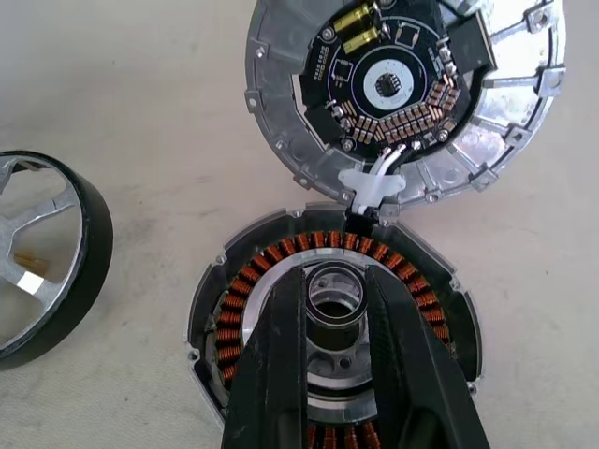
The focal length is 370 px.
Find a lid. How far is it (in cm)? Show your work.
Position in the image: (396, 105)
Edge pixels: (248, 108), (547, 108)
Size in the image = 547 - 248 = 299 px
Real size ~ 9.1 cm
Distance from the camera = focal length * real size / size in the image = 370 * 9.1 / 299 = 11.3 cm
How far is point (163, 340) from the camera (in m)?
0.142
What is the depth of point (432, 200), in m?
0.131
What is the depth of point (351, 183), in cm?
13.5
